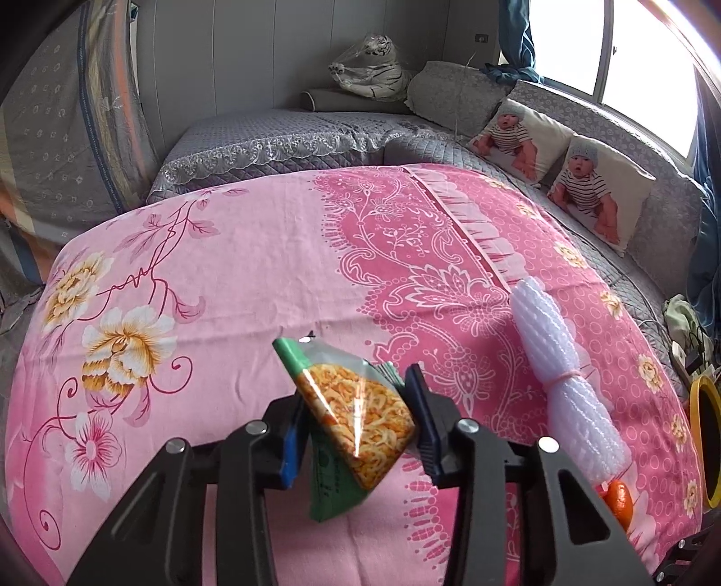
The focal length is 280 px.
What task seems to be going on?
Picking up or moving a packet
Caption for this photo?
A gripper holds a green snack packet above a pink floral cloth, with a grey sofa behind.
What distance is there between the pink bedspread at (225, 271) and the green noodle packet at (356, 419) in meters?
0.167
Does the camera see the pink bedspread at (225, 271) from a shorter distance than the green noodle packet at (356, 419)? True or false?
false
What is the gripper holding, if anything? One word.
Packet
